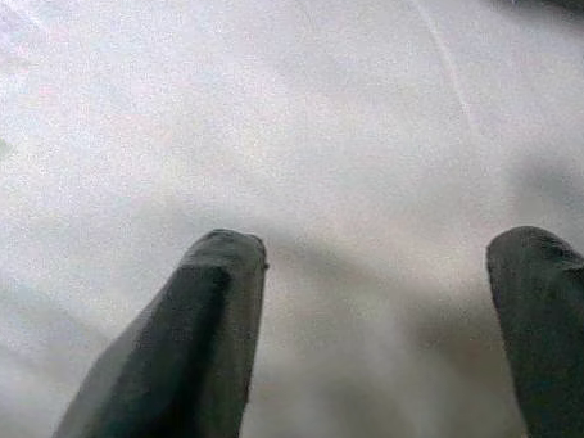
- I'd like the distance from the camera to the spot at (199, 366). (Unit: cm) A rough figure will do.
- 6 centimeters
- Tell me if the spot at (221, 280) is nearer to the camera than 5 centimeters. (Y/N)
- N
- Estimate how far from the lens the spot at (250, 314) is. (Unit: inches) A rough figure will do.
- 3 inches
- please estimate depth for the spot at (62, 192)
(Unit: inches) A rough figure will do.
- 6 inches
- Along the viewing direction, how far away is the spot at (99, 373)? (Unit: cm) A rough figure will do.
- 6 centimeters
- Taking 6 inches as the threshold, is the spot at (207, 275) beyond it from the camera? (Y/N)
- N
